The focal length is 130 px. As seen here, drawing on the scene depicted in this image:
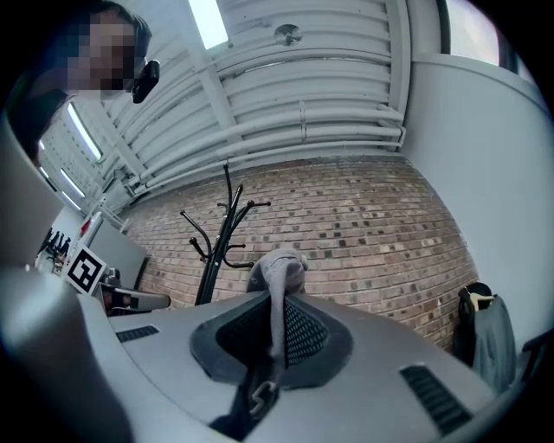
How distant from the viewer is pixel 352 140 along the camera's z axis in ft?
3.578

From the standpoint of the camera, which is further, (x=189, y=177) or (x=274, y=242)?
(x=189, y=177)

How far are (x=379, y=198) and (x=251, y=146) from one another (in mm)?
1199

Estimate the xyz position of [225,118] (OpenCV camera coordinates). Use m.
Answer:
(-0.528, -1.064, 1.066)

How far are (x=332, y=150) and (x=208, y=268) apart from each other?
1475 mm

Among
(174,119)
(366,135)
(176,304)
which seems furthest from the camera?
(174,119)

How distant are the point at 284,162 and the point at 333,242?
1.004m

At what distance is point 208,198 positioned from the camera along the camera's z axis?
1.198m

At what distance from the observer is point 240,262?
742mm

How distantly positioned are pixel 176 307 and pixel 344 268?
104.2 centimetres

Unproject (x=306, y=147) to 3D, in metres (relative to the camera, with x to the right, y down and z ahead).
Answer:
(0.285, -0.737, 1.159)

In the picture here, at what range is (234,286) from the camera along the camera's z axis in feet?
2.172

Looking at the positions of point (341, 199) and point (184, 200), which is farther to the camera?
point (184, 200)

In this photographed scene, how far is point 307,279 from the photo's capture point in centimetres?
61.9

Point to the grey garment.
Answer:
(277, 299)

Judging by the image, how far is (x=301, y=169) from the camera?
46.29 inches

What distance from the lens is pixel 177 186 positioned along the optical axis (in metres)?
1.591

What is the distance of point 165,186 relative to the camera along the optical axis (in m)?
1.633
